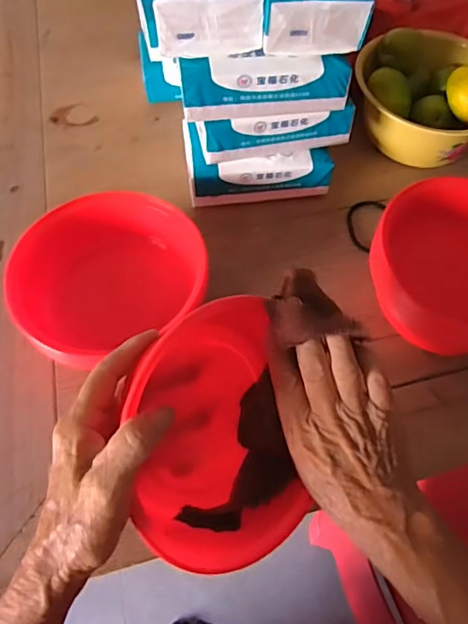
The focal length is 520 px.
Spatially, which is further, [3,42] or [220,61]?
[3,42]

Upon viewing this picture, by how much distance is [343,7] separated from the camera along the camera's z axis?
40.8cm

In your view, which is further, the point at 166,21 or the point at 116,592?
the point at 116,592

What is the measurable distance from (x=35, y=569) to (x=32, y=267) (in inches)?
10.15

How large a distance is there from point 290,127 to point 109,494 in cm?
38.4

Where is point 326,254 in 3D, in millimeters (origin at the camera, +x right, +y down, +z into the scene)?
(103, -64, 565)

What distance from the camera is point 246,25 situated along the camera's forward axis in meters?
0.422

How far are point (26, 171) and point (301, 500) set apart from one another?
0.485 meters

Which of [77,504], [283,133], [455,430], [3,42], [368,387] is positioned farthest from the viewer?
[3,42]

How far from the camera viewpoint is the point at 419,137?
565 mm

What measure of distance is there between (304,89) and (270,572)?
1.083 meters

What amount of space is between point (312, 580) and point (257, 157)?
1013mm

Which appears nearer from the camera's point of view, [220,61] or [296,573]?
[220,61]

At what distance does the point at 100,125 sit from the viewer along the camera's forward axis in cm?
65.6

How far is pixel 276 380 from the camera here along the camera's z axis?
1.177 ft

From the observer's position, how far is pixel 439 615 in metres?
0.302

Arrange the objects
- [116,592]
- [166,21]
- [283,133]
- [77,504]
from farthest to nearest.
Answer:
[116,592] → [283,133] → [166,21] → [77,504]

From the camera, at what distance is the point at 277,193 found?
59.5 centimetres

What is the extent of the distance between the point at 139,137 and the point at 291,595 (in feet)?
3.410

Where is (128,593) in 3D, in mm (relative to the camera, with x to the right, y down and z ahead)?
(-217, 583, 1162)

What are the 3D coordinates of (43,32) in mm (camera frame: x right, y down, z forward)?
(-278, -411, 747)

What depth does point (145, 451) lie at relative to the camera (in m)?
0.286

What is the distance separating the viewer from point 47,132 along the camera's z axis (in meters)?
0.648
